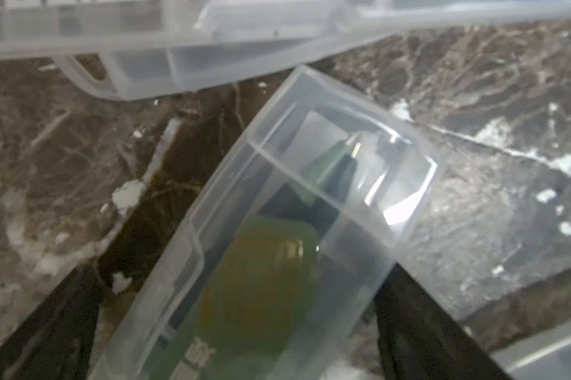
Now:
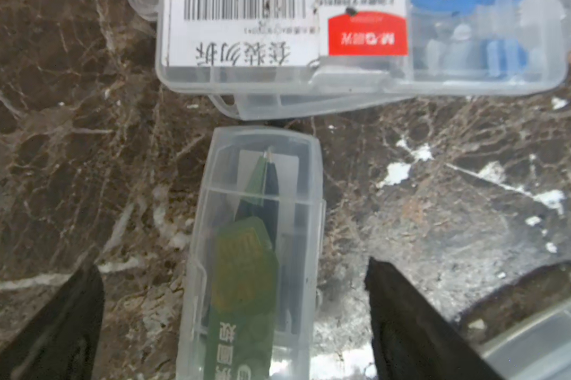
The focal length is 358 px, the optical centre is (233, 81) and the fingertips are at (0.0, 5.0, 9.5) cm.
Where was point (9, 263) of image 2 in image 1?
out of view
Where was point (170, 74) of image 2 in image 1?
out of view
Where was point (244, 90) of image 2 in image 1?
[82, 49]
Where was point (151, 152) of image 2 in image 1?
out of view
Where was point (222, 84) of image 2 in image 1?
[31, 43]
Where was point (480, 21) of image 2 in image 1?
out of view
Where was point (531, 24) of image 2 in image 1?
out of view
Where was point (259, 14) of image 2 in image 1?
out of view
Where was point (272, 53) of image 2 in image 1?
out of view
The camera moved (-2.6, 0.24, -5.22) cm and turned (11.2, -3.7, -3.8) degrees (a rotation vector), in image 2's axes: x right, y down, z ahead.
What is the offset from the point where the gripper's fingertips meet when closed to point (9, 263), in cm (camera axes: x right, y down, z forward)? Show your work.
Same point in image 1: out of view, so can't triangulate
Depth by eye ~ 14.6 cm
Right of the camera ~ -9.2 cm
Down from the camera ~ 7.0 cm
From the fingertips = (right, down, depth) - fingertips = (-9.2, 7.0, 14.6) - (0.0, 5.0, 9.5) = (-9.2, 2.0, 5.1) cm
Between the fingers? no
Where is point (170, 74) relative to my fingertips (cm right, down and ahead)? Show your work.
Same point in image 1: out of view, so can't triangulate
Depth by eye ~ 11.4 cm
Right of the camera = (x - centre x) * depth / focal length = (170 - 233) * 11.4 / 358 = -2.0 cm
Down from the camera = (y - centre y) * depth / focal length = (74 - 81) * 11.4 / 358 = -0.2 cm
From the fingertips = (right, down, depth) - fingertips = (-2.0, -0.2, 11.4) - (0.0, 5.0, 9.5) = (-2.0, -5.2, 1.9) cm
Between the fingers? no
